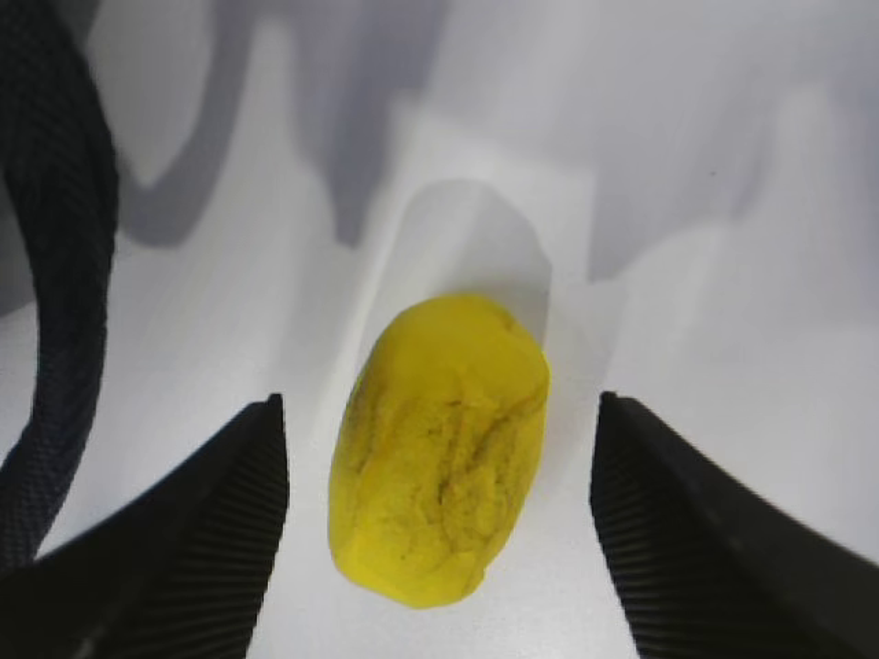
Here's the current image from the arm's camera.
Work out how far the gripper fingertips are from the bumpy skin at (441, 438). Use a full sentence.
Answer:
The separation between the fingertips and the bumpy skin at (441, 438) measures 1.7 centimetres.
